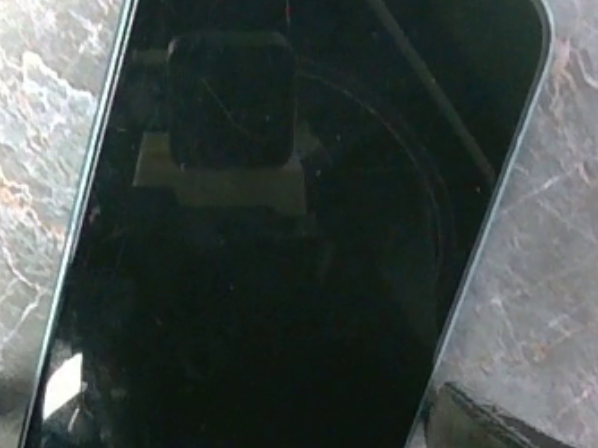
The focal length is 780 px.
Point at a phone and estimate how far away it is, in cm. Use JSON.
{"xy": [328, 70], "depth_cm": 13.1}
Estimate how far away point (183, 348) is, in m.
0.145
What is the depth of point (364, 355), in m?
0.146
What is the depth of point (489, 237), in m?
0.144
